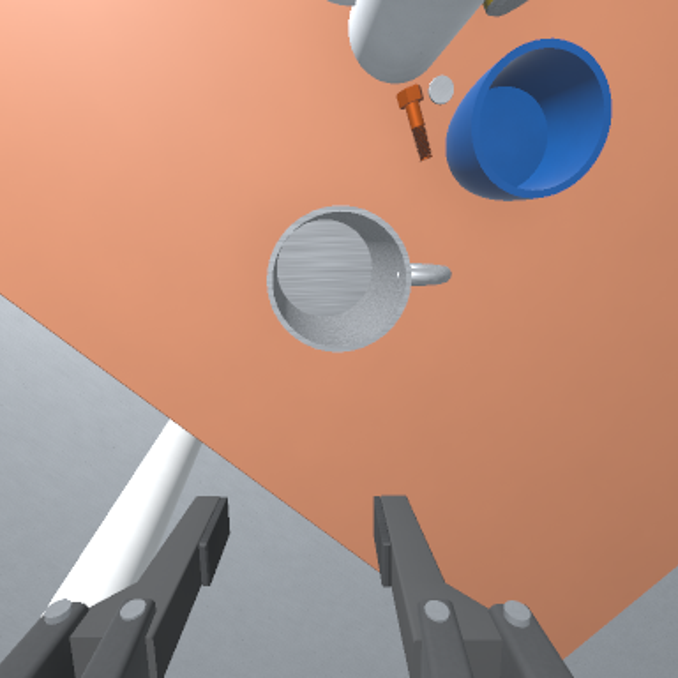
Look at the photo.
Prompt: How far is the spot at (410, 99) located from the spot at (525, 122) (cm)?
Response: 8.8

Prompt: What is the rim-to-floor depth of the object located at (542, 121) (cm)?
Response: 4.8

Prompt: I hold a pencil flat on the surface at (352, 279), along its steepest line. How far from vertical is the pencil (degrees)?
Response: 90

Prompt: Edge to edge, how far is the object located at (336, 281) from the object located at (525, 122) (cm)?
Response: 5.7

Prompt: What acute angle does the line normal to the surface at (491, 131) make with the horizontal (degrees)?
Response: 90

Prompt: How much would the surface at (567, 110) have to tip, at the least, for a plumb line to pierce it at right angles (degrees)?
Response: 85

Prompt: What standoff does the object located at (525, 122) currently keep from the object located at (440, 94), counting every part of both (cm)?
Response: 0.8

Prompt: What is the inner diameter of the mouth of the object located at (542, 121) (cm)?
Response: 7.8

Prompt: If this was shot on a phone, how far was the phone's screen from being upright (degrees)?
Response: 74

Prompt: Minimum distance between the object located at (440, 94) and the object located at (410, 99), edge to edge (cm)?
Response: 0.9

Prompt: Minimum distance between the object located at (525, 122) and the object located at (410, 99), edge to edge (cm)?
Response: 1.1

